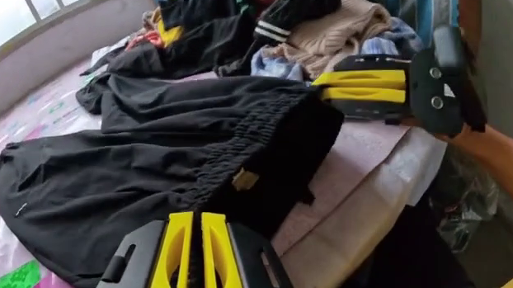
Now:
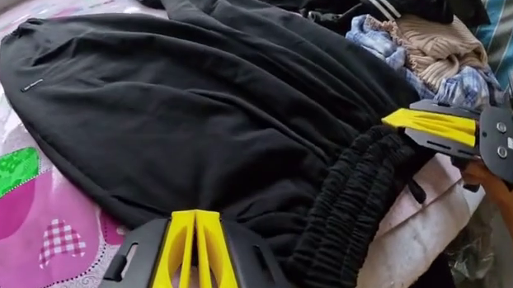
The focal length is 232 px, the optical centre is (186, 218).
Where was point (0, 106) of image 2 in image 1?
[4, 231]
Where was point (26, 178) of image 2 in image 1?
[34, 283]
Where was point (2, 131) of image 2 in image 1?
[10, 251]
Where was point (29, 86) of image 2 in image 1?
[18, 211]
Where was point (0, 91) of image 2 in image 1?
[0, 217]
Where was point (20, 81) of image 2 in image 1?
[11, 207]
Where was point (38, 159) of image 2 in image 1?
[38, 268]
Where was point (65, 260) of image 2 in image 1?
out of view
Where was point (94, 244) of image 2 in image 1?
out of view
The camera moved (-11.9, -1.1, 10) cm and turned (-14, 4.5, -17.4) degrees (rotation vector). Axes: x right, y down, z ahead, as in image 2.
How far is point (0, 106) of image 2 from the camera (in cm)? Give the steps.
In image 1: (4, 231)
Lens distortion: too large to triangulate
Estimated depth ~ 33.5 cm
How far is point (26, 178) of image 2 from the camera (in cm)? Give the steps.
In image 1: (34, 283)
Lens distortion: too large to triangulate
Estimated depth ~ 25.5 cm
